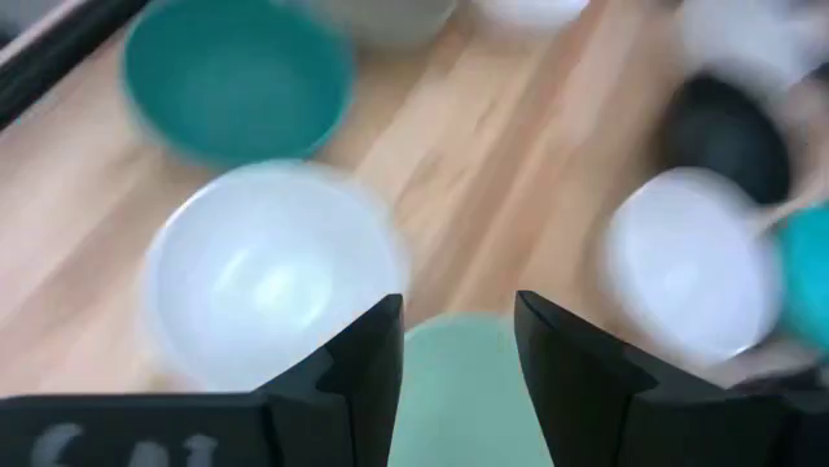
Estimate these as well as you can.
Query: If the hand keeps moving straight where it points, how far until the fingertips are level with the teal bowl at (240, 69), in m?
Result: 0.270 metres.
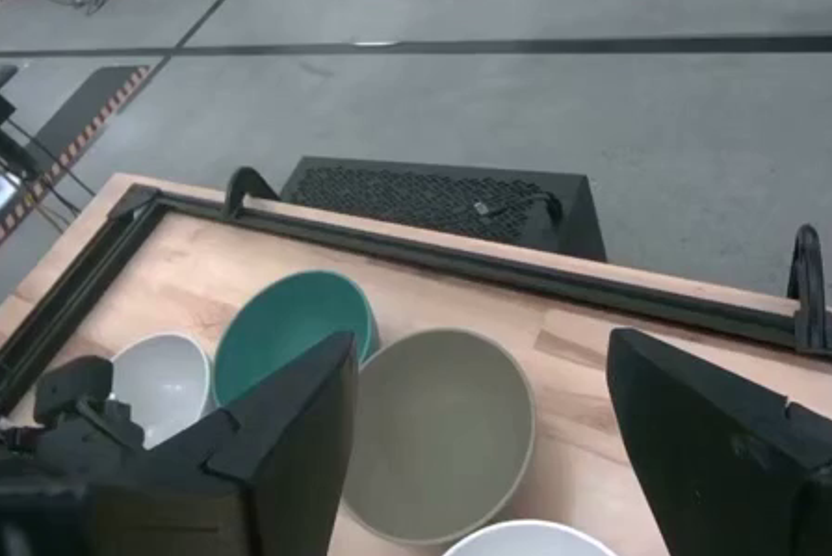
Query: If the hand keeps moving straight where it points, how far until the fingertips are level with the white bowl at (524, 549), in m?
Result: 0.176 metres.
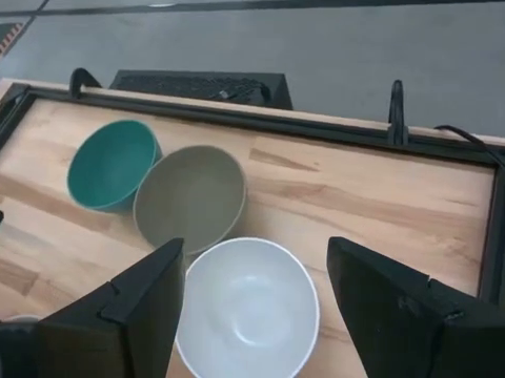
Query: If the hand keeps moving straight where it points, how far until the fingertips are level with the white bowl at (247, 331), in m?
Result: 0.214 metres.
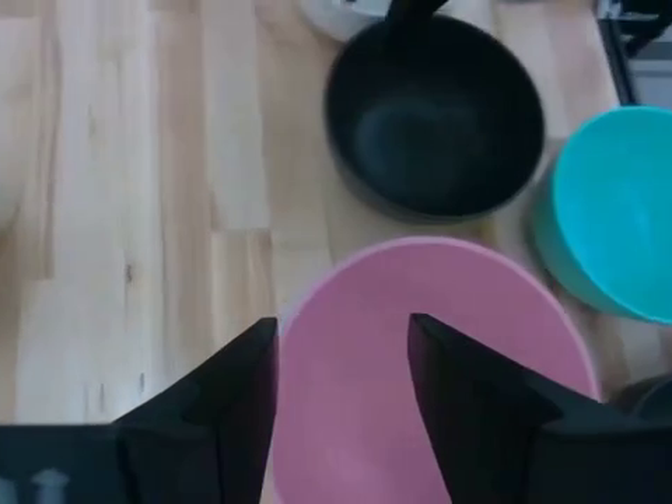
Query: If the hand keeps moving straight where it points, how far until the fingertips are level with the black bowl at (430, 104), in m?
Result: 0.278 metres.
